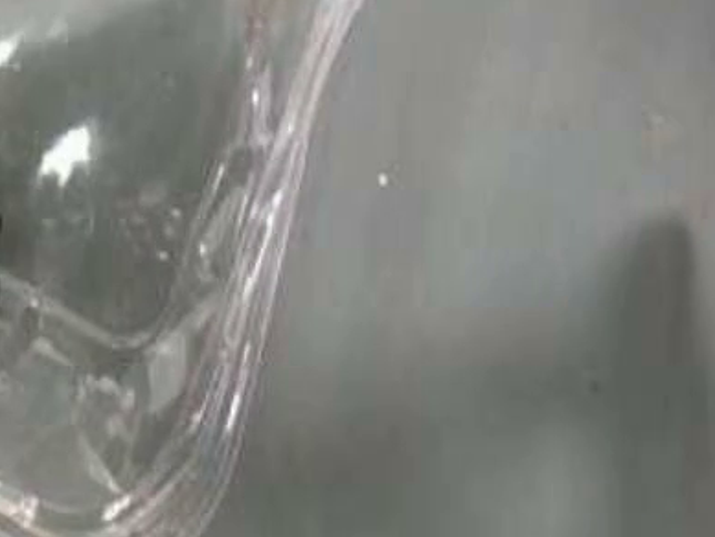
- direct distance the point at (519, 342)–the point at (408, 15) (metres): 0.043
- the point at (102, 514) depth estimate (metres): 0.135
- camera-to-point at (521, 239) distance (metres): 0.140
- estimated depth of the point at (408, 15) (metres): 0.144
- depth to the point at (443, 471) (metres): 0.136
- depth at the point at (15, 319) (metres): 0.138
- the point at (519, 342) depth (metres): 0.138
